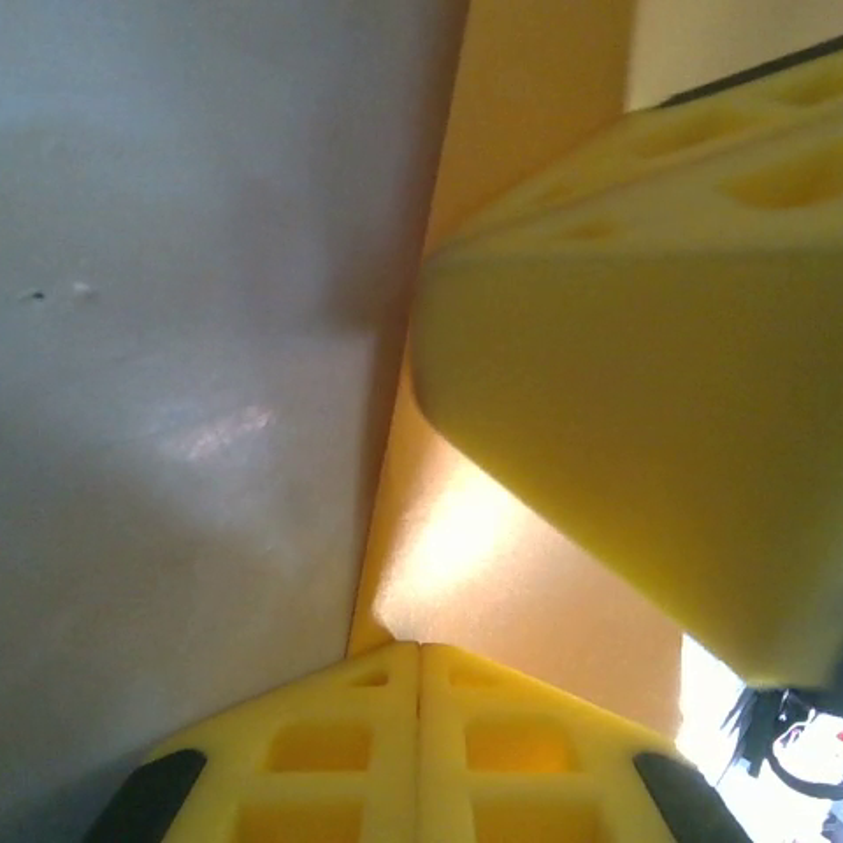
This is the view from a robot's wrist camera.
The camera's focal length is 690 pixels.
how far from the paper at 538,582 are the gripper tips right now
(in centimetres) 3 cm.
